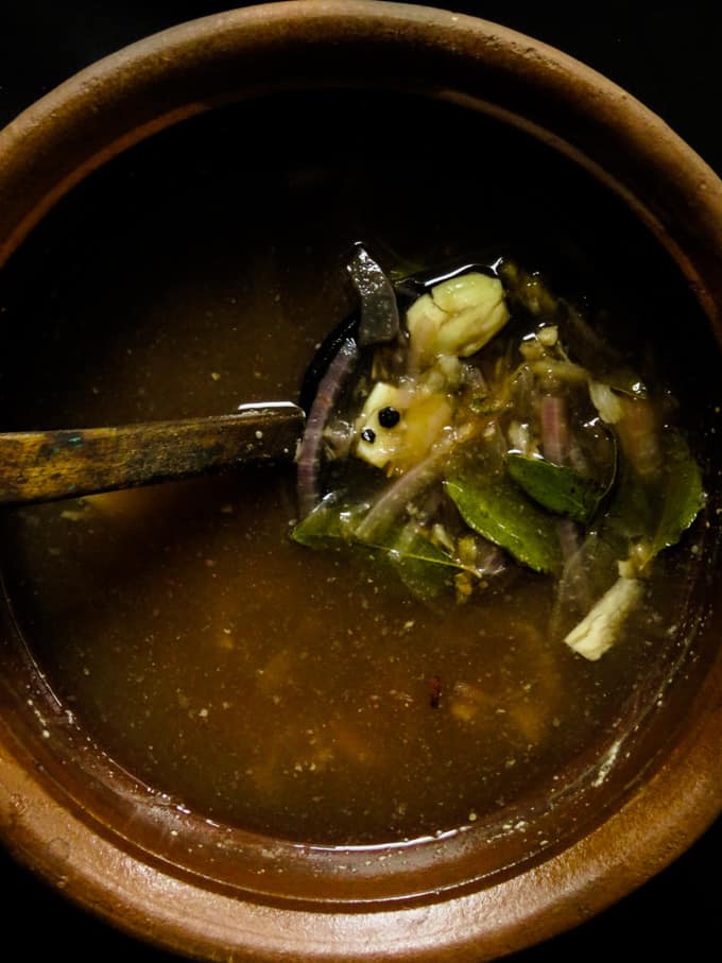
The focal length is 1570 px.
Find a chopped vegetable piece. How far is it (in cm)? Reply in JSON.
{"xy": [457, 316], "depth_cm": 36.7}
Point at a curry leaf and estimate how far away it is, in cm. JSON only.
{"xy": [391, 547], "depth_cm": 37.7}
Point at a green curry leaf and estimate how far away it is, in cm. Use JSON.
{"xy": [677, 493], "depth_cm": 37.2}
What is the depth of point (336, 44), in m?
0.332
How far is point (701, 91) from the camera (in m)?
0.373
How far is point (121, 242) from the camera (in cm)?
36.7
